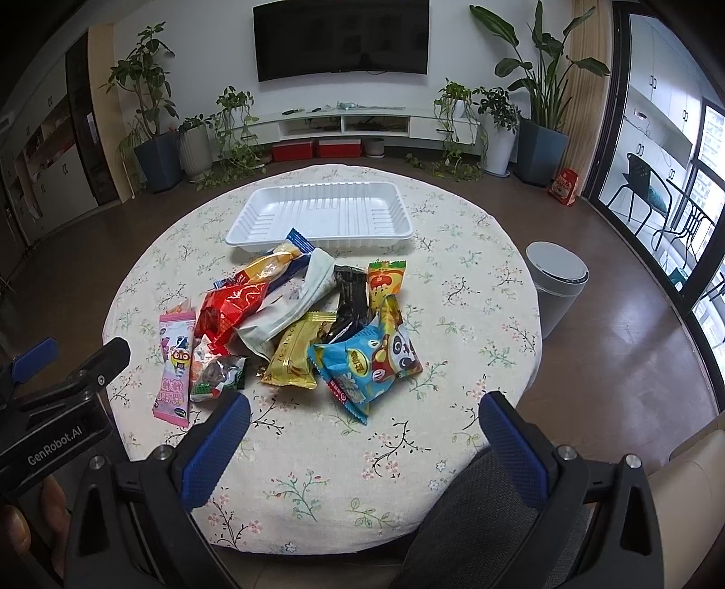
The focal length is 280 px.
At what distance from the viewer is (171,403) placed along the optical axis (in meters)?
0.21

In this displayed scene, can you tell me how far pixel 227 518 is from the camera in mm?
151

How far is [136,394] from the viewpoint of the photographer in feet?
0.71

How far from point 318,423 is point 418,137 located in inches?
80.63

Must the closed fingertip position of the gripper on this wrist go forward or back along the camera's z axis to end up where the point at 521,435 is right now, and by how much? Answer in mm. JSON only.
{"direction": "back", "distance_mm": 58}

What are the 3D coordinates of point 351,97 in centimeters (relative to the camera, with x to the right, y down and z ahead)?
(-9.4, -171.8, 170.4)

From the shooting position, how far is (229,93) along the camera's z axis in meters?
1.42

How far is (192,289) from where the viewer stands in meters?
0.33

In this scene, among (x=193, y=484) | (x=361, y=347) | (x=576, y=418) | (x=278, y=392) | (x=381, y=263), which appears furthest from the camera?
(x=576, y=418)

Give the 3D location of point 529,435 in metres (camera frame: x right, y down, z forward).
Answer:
(0.053, 0.038, 0.071)

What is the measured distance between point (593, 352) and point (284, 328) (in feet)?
3.75

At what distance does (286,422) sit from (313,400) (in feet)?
0.10

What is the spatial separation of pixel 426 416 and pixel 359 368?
78 mm

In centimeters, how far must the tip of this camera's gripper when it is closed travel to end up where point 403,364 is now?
9.2

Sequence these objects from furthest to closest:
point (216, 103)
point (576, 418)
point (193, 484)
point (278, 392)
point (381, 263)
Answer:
point (216, 103), point (576, 418), point (381, 263), point (278, 392), point (193, 484)

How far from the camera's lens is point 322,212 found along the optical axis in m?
0.44

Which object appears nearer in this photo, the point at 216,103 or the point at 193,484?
the point at 193,484

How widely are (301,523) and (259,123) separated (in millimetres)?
2250

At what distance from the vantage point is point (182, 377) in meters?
0.22

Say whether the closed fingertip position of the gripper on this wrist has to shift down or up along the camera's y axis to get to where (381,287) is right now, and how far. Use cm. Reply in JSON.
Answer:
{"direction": "up", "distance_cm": 6.3}

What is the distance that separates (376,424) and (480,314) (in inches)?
6.73

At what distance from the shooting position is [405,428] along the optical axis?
0.698 feet

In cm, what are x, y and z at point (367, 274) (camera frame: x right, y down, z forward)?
(0.4, -4.3, 29.6)

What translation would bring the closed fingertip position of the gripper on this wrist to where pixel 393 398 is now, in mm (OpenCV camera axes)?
(24, 37, 103)

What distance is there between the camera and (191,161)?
1706 millimetres

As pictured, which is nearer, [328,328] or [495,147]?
[328,328]
